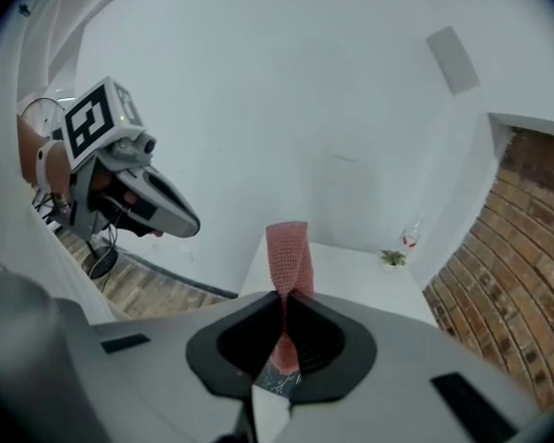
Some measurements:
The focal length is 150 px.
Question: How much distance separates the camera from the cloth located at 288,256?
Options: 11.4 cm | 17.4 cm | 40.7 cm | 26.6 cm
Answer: 11.4 cm

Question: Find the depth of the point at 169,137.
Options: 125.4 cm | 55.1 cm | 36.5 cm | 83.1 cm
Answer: 55.1 cm

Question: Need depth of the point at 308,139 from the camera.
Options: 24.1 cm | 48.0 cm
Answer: 48.0 cm

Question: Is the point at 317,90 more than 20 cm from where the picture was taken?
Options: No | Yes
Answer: Yes

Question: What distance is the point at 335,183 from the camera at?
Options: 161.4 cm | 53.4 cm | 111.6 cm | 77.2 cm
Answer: 53.4 cm

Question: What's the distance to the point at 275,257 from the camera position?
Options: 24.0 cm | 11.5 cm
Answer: 11.5 cm

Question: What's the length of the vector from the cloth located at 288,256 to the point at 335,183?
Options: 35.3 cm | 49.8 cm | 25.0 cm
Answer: 49.8 cm

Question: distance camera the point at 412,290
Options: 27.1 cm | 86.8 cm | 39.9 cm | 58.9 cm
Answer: 39.9 cm

